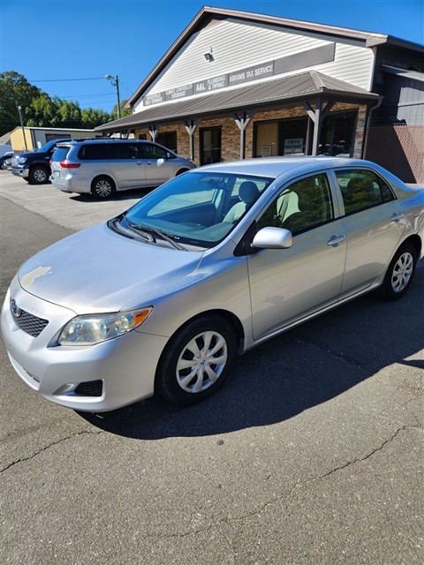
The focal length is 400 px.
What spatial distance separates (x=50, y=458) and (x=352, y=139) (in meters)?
13.3

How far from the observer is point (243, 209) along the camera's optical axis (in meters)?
3.07

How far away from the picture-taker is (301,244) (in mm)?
3180

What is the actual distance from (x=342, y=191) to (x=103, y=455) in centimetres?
287

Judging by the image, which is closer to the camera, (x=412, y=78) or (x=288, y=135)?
(x=412, y=78)

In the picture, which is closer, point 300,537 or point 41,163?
point 300,537

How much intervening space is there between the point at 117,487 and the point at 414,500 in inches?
61.1

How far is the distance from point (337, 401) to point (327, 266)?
114cm

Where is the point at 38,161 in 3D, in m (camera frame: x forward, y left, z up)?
(17.48, 7.55, 5.29)

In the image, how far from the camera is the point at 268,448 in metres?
2.42

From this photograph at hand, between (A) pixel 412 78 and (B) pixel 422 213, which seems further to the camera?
(A) pixel 412 78

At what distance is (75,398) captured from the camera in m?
2.38

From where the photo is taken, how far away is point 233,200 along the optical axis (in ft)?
11.0

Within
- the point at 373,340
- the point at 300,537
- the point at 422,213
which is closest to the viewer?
the point at 300,537

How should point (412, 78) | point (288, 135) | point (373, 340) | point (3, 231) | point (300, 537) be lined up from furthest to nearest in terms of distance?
point (288, 135) → point (412, 78) → point (3, 231) → point (373, 340) → point (300, 537)

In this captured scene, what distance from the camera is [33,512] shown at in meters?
2.04

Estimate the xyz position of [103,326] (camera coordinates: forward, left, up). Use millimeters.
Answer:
(2328, 627, -253)

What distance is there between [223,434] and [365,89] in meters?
13.1

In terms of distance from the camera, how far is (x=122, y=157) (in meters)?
12.1

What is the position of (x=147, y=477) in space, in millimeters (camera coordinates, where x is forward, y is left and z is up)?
(2240, 362, -1086)

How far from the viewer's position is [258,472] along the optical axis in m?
2.25

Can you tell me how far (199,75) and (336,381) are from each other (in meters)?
20.0

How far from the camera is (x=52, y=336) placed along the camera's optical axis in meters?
2.37
